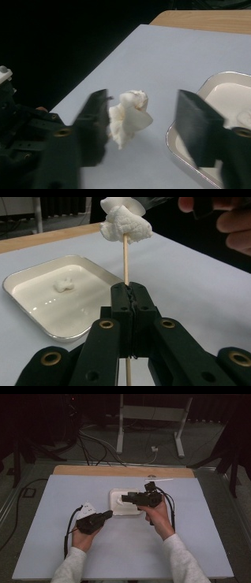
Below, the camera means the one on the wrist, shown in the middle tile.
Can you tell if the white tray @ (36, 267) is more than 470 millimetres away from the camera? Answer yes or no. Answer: no
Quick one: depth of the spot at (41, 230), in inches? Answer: 62.3 inches
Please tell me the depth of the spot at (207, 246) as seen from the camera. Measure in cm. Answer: 71.3 centimetres
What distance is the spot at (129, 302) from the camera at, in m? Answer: 0.090 metres
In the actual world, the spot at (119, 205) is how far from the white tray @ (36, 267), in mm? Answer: 188 millimetres
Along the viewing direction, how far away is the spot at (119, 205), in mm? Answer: 150 millimetres
